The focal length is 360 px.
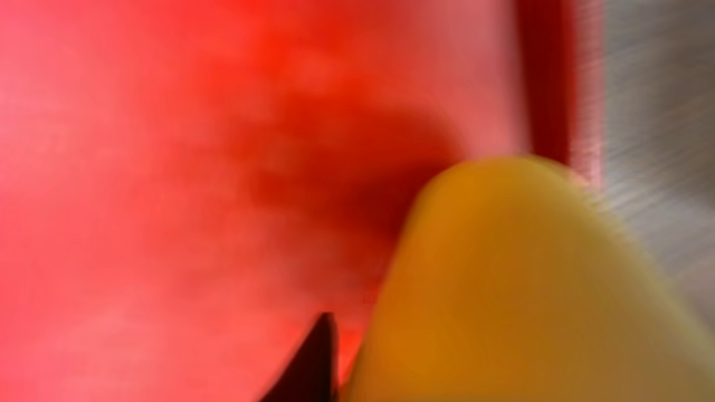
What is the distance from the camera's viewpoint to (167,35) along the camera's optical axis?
9.0 cm

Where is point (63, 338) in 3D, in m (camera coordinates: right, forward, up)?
(-0.091, 0.110, -0.042)

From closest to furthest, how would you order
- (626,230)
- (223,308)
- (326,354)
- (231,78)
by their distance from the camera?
(326,354) < (231,78) < (223,308) < (626,230)

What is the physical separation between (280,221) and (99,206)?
50 millimetres

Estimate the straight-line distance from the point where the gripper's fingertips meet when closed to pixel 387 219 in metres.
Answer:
0.04

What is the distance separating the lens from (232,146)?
0.10m

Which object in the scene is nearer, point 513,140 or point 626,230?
point 513,140

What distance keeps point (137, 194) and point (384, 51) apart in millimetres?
82

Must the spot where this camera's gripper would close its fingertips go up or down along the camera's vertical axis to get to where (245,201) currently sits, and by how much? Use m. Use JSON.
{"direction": "up", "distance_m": 0.034}

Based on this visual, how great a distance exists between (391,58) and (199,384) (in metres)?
0.13

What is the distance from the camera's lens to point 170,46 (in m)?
0.09

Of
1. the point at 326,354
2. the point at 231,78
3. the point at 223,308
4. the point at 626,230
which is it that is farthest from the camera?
the point at 626,230

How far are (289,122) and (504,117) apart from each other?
74 millimetres

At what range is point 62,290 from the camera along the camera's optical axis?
4.14 inches

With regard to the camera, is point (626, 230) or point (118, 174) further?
point (626, 230)

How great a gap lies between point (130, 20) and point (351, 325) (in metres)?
0.12

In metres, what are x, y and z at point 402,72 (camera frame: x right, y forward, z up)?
(0.014, 0.110, 0.040)

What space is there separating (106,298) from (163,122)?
0.06 meters

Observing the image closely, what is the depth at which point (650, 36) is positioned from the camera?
13.6 cm

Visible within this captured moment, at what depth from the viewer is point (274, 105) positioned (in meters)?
0.10

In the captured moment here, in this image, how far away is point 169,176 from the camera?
102 millimetres

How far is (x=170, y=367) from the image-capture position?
0.12 m

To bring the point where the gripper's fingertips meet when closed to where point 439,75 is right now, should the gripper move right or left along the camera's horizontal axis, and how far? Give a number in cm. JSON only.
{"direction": "right", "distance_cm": 2.7}

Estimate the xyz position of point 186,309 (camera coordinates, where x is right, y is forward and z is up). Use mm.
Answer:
(-57, 118, -35)

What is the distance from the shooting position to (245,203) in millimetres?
111

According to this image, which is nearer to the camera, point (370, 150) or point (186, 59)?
point (186, 59)

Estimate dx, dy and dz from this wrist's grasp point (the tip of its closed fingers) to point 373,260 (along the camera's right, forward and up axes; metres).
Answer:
(0.007, 0.037, 0.012)
